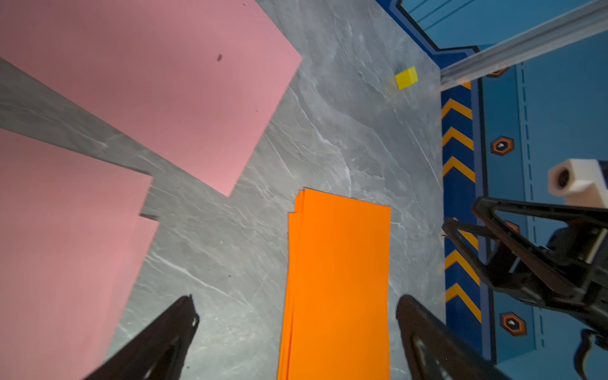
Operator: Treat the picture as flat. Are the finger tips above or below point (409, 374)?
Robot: Above.
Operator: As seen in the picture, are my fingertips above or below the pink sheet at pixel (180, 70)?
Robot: Below.
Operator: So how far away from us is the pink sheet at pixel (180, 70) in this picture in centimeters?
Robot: 20.7 cm.
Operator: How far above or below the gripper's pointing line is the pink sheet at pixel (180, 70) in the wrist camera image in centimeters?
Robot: 8.9 cm up.
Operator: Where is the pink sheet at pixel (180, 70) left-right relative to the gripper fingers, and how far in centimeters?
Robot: 11.3 cm to the left.
